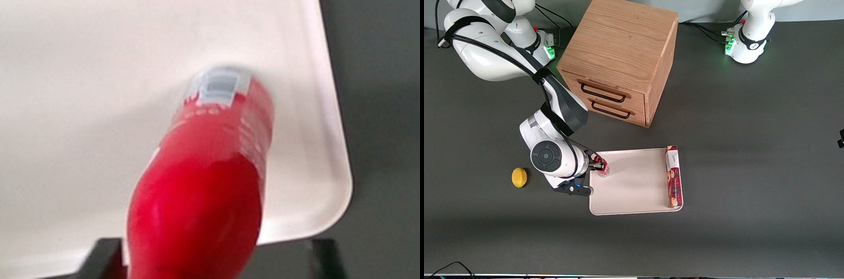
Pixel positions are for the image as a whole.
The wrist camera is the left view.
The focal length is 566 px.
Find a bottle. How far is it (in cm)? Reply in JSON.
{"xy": [201, 212], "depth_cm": 17.5}
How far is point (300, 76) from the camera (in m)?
0.310
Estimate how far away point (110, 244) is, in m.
0.145
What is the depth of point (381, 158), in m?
0.326
